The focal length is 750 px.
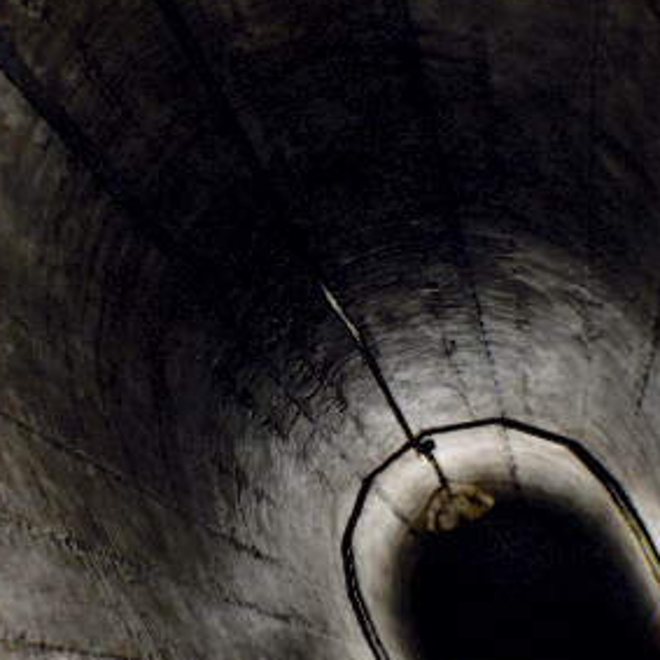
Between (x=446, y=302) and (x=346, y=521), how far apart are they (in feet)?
5.97

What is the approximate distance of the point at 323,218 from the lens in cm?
259

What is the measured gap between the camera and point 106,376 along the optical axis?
7.11ft

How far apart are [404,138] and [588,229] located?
655 millimetres

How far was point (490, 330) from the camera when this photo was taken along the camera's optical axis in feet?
11.3

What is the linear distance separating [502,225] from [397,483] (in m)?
2.69

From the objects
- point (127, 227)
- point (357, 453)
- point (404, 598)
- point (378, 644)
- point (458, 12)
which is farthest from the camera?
point (404, 598)

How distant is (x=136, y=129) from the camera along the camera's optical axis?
195 cm

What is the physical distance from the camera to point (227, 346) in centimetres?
275

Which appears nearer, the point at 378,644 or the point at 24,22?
the point at 24,22

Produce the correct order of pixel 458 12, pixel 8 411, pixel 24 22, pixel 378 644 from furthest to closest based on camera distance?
pixel 378 644 > pixel 458 12 > pixel 8 411 > pixel 24 22

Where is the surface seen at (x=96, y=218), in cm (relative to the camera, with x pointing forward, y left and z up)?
(200, 64, 30)

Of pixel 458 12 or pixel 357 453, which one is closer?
pixel 458 12

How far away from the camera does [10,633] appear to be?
135 cm

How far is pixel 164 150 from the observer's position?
205 cm

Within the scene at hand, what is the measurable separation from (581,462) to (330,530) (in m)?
1.46

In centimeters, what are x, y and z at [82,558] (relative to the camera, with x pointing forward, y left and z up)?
(174, 61, -57)

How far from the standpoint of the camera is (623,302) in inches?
106

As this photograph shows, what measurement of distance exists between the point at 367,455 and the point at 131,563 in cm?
241

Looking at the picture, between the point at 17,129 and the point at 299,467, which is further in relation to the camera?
the point at 299,467

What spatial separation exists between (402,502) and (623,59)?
12.9 feet

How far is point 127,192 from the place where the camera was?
2023 millimetres

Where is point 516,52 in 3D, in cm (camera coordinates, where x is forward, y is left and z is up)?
(198, -44, 68)
